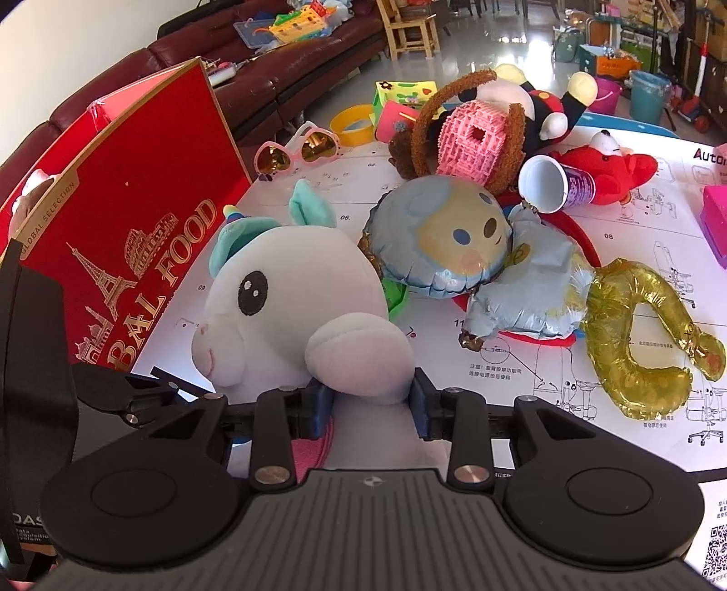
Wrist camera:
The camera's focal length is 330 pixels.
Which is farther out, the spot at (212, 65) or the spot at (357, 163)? The spot at (212, 65)
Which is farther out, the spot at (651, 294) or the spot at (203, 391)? The spot at (203, 391)
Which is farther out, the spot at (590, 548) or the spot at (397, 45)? The spot at (397, 45)
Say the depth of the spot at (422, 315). 26.1 cm
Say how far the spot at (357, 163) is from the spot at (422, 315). 24.7 cm
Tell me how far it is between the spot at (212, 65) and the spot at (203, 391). 184.2 cm
